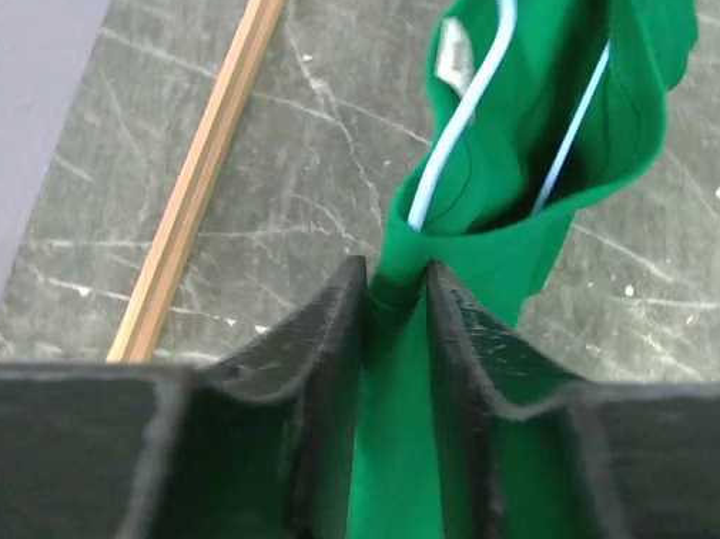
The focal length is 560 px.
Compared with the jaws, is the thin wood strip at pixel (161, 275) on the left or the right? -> left
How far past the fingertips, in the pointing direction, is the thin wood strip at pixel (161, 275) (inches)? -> 7.0
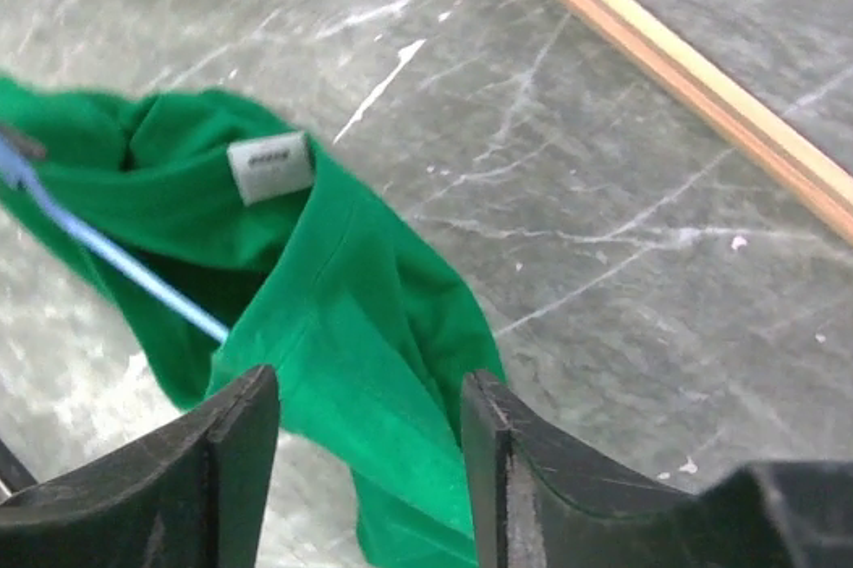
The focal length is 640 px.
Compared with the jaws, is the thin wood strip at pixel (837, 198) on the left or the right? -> right
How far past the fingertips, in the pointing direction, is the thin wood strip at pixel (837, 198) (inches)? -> 7.9
